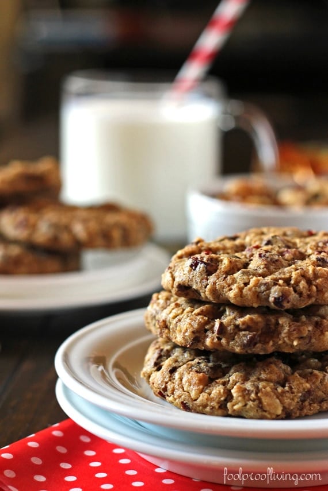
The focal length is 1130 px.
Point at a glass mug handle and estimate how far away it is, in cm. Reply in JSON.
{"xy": [254, 130], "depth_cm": 61.0}
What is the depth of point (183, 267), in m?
0.35
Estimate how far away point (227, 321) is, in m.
0.34
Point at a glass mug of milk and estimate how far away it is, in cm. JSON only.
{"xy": [148, 143], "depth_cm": 56.9}
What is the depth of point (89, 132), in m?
0.58
